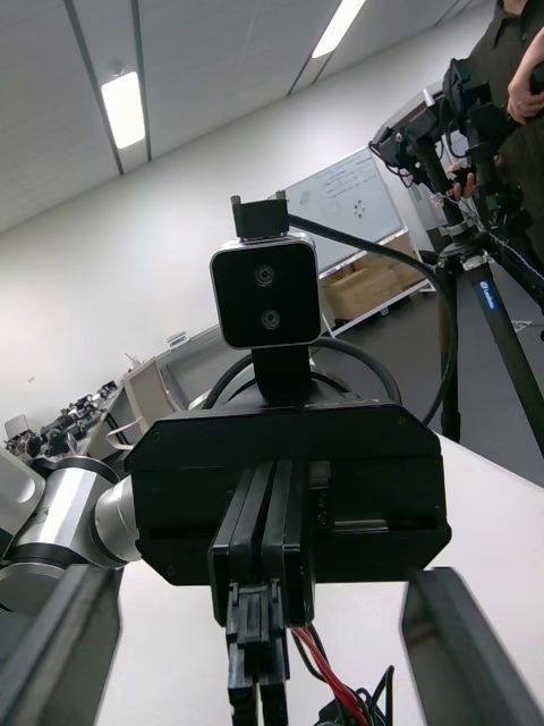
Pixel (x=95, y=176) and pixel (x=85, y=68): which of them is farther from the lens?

Pixel (x=95, y=176)

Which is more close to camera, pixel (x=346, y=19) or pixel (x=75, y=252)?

Pixel (x=346, y=19)

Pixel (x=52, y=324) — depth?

About 4.64 m

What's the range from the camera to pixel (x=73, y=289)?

About 4.64 m

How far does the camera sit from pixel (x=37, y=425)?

About 4.66 m

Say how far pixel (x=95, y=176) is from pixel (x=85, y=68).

About 1.52 m

